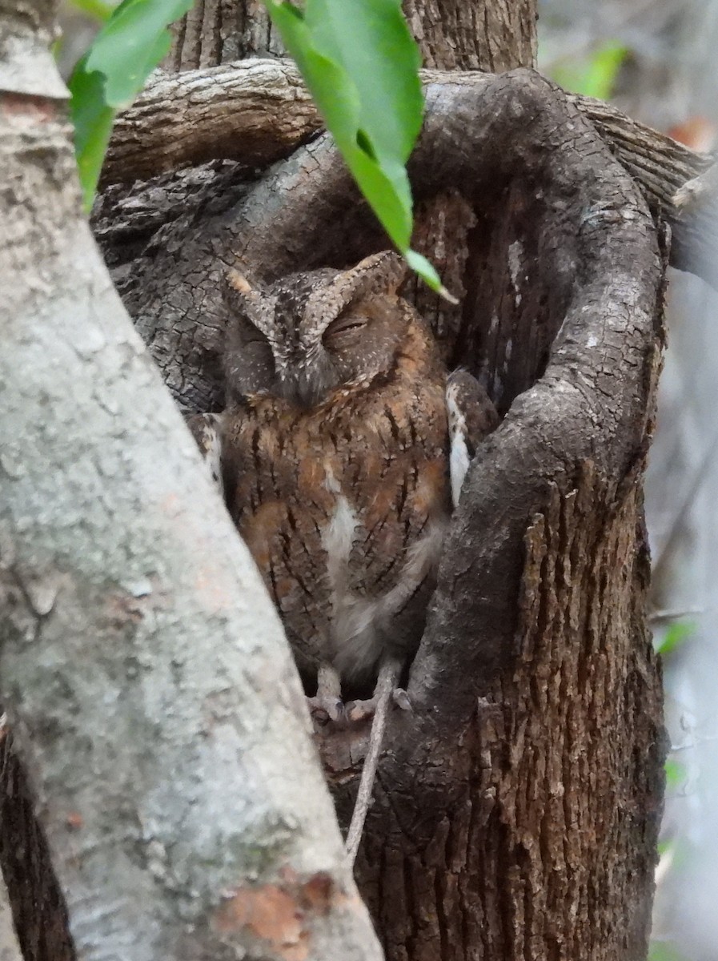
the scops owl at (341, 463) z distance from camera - 691 millimeters
